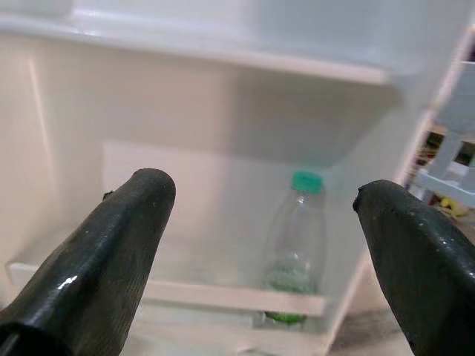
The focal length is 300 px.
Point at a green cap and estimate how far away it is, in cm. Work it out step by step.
Pixel: (307, 182)
Edge pixels: (293, 178), (322, 185)
Span in pixels = sqrt((322 - 293)**2 + (185 - 178)**2) = 30 px
Physical span ~ 2.9 cm
Distance = focal length * physical span / span in pixels = 300 * 2.9 / 30 = 29.0 cm
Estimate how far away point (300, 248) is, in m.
0.31
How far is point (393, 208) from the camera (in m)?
0.08
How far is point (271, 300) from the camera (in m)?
0.31
